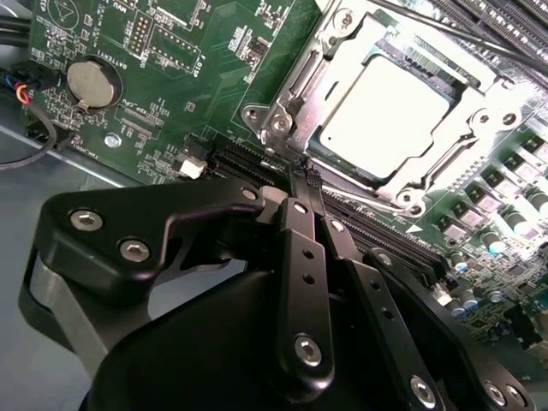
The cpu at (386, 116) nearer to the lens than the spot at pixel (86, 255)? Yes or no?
No
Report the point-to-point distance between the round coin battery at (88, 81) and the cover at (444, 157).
Around 15.8 cm.
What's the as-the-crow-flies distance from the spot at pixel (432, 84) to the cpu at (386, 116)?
I'd say 2.1 cm.
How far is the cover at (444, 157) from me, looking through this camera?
I'd say 15.0 cm.
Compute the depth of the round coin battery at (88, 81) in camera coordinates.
Maybe 14.2 cm.
